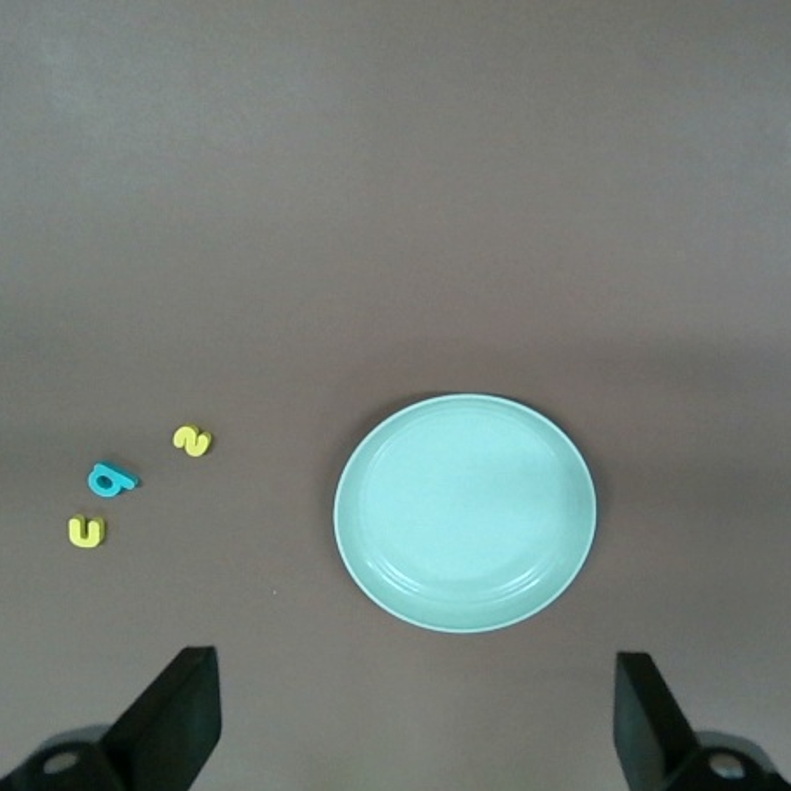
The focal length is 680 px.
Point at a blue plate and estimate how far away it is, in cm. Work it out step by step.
Location: (466, 500)
Edges: (335, 513), (594, 513)
Size in the image = 594 - 335 = 259 px
Actual size ≈ 19.6 cm
Depth = focal length * actual size / size in the image = 680 * 19.6 / 259 = 51.5 cm
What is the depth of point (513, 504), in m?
0.529
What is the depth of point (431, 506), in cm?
52.7
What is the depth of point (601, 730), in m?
0.604
